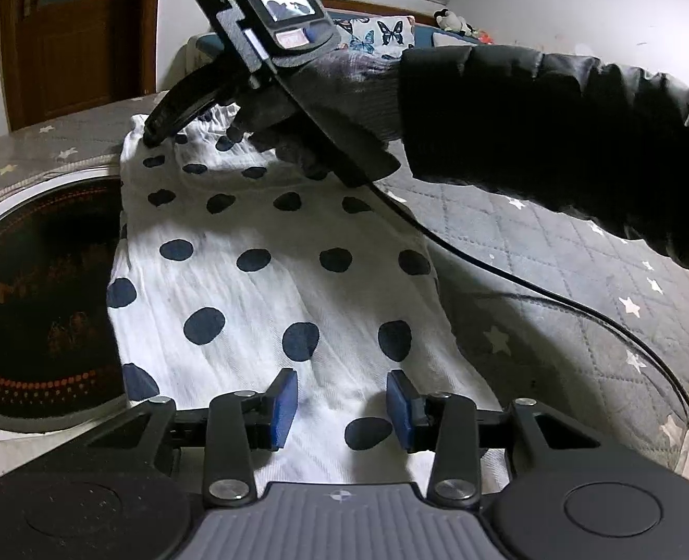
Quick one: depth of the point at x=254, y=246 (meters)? It's about 0.215 m away.
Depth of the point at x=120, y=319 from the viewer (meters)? Looks like 0.169 m.
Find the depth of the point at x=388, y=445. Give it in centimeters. I'd estimate 14.4 cm.
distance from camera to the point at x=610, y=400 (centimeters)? 19.3 cm or so.
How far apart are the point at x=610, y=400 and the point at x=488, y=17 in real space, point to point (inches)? Roughly 143.6 in in a straight line.
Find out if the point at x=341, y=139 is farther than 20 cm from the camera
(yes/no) Yes.
